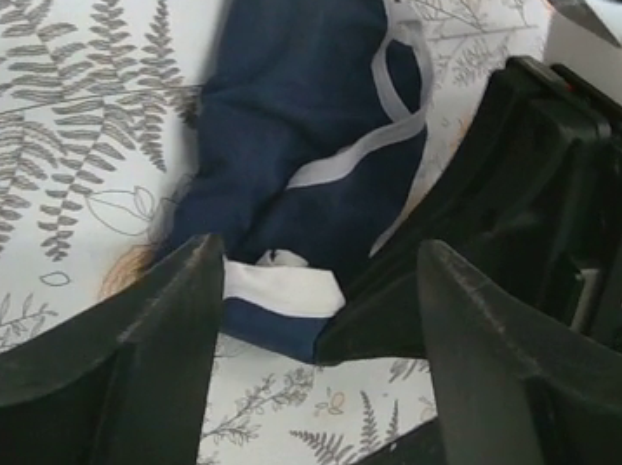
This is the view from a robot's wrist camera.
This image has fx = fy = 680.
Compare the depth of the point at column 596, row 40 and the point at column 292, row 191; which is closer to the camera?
The point at column 596, row 40.

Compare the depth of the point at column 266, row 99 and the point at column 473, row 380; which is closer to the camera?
The point at column 473, row 380.

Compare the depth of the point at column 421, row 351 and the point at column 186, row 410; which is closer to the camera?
The point at column 186, row 410.

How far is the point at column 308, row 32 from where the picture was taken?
About 24.9 cm.

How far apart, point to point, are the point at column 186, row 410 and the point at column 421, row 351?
About 16.0 cm.

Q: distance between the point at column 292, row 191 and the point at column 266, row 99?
About 3.5 cm.

